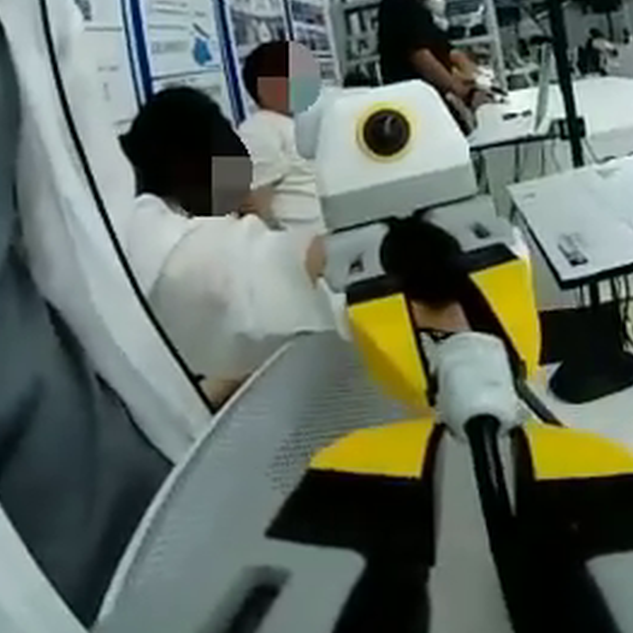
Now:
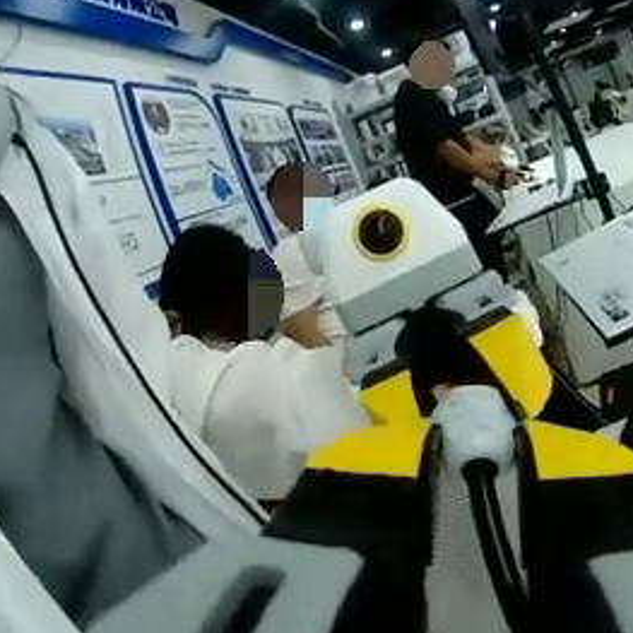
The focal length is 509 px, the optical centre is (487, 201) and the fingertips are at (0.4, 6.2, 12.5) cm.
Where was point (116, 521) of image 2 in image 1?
[49, 384]
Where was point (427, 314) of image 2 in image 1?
[415, 227]
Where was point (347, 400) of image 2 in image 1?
[310, 293]
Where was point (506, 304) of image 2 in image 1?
[505, 242]
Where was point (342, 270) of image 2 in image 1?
[338, 163]
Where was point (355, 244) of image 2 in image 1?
[357, 139]
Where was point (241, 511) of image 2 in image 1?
[180, 387]
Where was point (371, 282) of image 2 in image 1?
[364, 181]
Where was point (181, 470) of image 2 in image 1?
[121, 340]
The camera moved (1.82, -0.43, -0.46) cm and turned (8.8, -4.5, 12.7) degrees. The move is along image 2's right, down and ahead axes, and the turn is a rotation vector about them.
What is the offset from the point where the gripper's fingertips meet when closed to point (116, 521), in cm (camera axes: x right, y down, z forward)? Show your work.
Same point in image 1: (49, 384)
Lens distortion: too large to triangulate
Estimated depth ≈ 17.7 cm
Right of the camera ≈ -20.0 cm
Down from the camera ≈ 17.3 cm
Offset = (right, down, depth) − fingertips = (-20.0, 17.3, 17.7) − (0.4, 6.2, 12.5) = (-20.4, 11.1, 5.2) cm
Between the fingers? no
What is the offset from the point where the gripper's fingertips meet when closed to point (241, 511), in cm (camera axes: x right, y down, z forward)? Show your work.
Same point in image 1: (180, 387)
Lens distortion: too large to triangulate
Estimated depth ≈ 25.0 cm
Right of the camera ≈ -15.5 cm
Down from the camera ≈ 19.6 cm
Offset = (right, down, depth) − fingertips = (-15.5, 19.6, 25.0) − (0.4, 6.2, 12.5) = (-15.9, 13.4, 12.5) cm
Between the fingers? no
